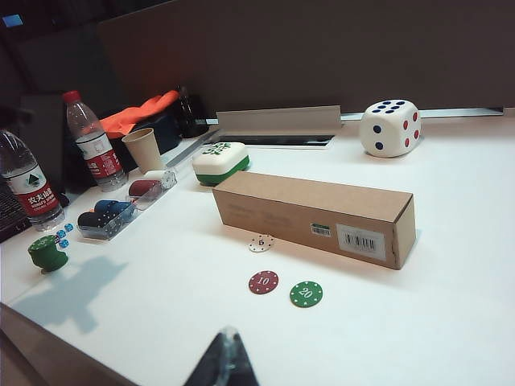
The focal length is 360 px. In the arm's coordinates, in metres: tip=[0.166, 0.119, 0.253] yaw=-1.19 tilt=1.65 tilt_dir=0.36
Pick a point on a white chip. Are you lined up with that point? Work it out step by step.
White chip: pixel (261, 242)
Going straight down, the gripper lands: below the picture
Gap right in the picture: about -0.054 m
Gap up in the picture: about 0.375 m
Picture right, in the arm's axes = (cos(yaw), sin(yaw)) = (cos(-1.19), sin(-1.19)) = (0.372, -0.928)
Picture up, in the arm's axes = (-sin(yaw), cos(yaw)) = (0.928, 0.372)
Move = gap right * picture right + gap up * picture up = -0.054 * (0.372, -0.928) + 0.375 * (0.928, 0.372) = (0.328, 0.190) m
Target = tip + move = (0.166, 0.119) + (0.328, 0.190) = (0.494, 0.309) m
Length of the move = sqrt(0.328^2 + 0.190^2) = 0.379 m
Lined up (within 0.02 m)? 0.379 >= 0.02, so no
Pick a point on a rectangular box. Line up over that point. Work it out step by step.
Rectangular box: pixel (318, 214)
Going straight down, the gripper lands: below the picture
Gap right in the picture: about 0.033 m
Gap up in the picture: about 0.330 m
Picture right, in the arm's axes = (cos(yaw), sin(yaw)) = (cos(-1.19), sin(-1.19)) = (0.372, -0.928)
Picture up, in the arm's axes = (-sin(yaw), cos(yaw)) = (0.928, 0.372)
Move = gap right * picture right + gap up * picture up = 0.033 * (0.372, -0.928) + 0.330 * (0.928, 0.372) = (0.319, 0.092) m
Target = tip + move = (0.166, 0.119) + (0.319, 0.092) = (0.485, 0.211) m
Length of the move = sqrt(0.319^2 + 0.092^2) = 0.332 m
Lined up before moving (within 0.02 m)? 0.332 >= 0.02, so no
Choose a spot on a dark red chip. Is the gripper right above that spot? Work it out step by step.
Dark red chip: pixel (263, 281)
Going straight down, the gripper lands: below the picture
Gap right in the picture: about -0.051 m
Gap up in the picture: about 0.293 m
Picture right, in the arm's axes = (cos(yaw), sin(yaw)) = (cos(-1.19), sin(-1.19)) = (0.372, -0.928)
Picture up, in the arm's axes = (-sin(yaw), cos(yaw)) = (0.928, 0.372)
Move = gap right * picture right + gap up * picture up = -0.051 * (0.372, -0.928) + 0.293 * (0.928, 0.372) = (0.253, 0.156) m
Target = tip + move = (0.166, 0.119) + (0.253, 0.156) = (0.419, 0.275) m
Length of the move = sqrt(0.253^2 + 0.156^2) = 0.297 m
Lined up (within 0.02 m)? 0.297 >= 0.02, so no
